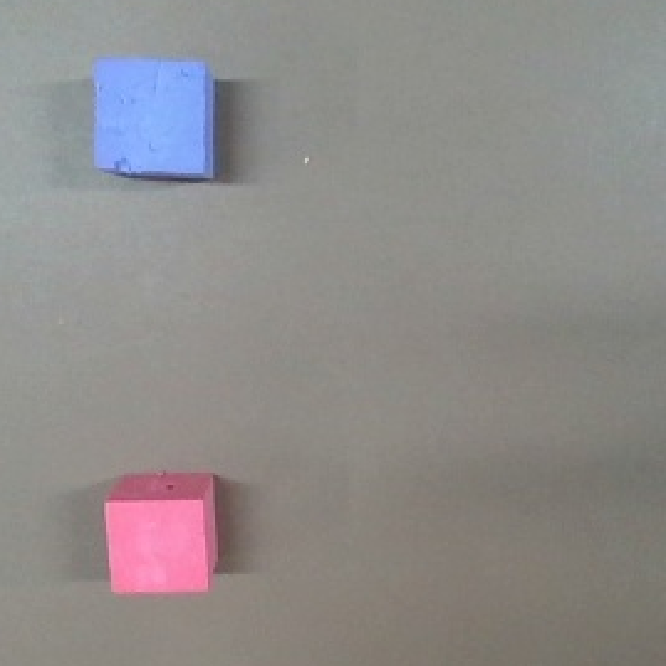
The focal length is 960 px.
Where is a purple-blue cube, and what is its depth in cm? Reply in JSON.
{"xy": [152, 102], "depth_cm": 52.3}
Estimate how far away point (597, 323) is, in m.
0.612
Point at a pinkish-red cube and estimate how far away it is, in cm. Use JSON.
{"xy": [157, 511], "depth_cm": 57.7}
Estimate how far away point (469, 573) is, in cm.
64.9
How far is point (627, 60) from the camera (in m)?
0.576
